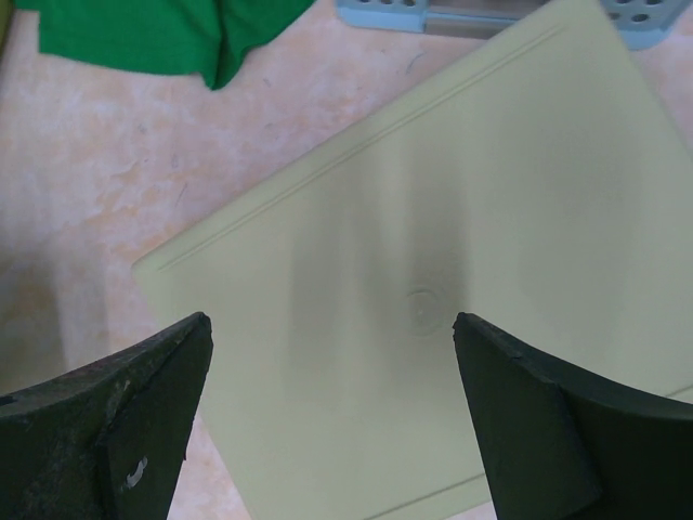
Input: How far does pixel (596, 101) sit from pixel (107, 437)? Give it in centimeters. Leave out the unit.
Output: 21.4
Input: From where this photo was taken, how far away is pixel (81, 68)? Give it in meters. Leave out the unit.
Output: 0.331
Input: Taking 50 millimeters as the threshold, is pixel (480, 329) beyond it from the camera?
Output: yes
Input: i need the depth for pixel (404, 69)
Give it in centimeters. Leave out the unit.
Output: 28.0
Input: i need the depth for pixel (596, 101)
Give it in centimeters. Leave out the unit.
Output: 18.4
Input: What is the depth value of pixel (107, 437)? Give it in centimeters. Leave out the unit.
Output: 8.1
